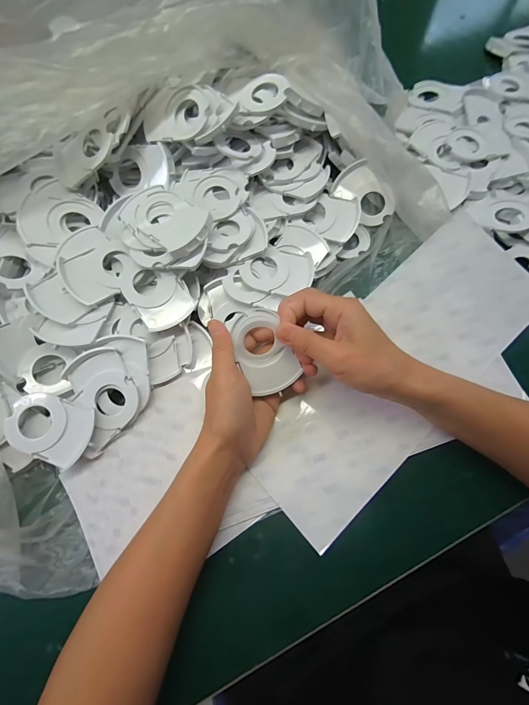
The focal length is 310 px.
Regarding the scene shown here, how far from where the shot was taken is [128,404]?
294 mm

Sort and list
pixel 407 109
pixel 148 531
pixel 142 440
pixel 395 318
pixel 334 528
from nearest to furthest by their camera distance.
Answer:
pixel 148 531, pixel 334 528, pixel 142 440, pixel 395 318, pixel 407 109

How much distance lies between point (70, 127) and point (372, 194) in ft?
1.088

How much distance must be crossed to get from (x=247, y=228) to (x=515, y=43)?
561 mm

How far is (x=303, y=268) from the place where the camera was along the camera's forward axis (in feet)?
1.107

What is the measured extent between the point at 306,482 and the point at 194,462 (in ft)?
0.350

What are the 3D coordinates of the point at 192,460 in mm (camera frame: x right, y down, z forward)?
(-58, 87, 246)

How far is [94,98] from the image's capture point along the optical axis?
0.976 ft

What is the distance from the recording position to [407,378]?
23.8 cm

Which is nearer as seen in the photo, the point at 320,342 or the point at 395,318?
the point at 320,342

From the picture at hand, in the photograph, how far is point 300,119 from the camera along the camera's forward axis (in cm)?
34.6

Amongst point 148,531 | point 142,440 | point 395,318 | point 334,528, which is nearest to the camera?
point 148,531

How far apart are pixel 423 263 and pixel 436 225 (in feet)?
0.141

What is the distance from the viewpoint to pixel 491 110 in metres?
0.413

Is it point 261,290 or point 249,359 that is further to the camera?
point 261,290

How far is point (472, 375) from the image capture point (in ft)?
1.023

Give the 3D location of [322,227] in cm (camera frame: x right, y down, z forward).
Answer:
(6.8, -14.7, 36.1)

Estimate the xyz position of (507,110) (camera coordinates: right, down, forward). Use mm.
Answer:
(331, -329, 418)

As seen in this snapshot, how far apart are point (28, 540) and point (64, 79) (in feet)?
1.355

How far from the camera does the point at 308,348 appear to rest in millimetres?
255

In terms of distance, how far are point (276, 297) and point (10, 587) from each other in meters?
0.342

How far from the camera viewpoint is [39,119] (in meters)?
0.282
